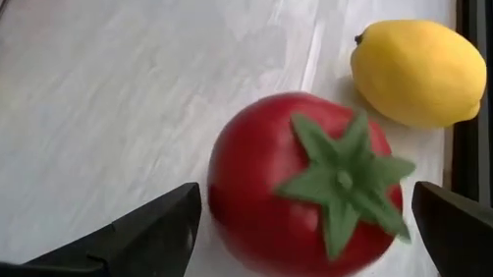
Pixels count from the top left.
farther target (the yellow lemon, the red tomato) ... yellow lemon
